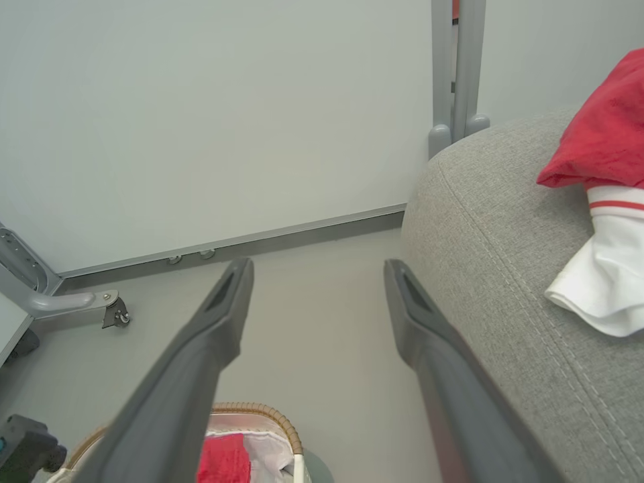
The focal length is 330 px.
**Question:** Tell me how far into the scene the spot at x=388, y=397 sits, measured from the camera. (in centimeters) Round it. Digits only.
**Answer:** 49

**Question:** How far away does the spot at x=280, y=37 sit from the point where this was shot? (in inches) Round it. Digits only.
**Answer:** 20

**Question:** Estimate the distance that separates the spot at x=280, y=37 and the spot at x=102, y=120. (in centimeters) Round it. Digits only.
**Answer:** 35

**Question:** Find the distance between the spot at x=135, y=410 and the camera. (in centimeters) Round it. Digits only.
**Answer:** 6

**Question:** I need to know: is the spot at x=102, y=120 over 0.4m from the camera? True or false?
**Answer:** True.

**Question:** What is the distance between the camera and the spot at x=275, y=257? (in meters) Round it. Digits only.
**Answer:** 0.78

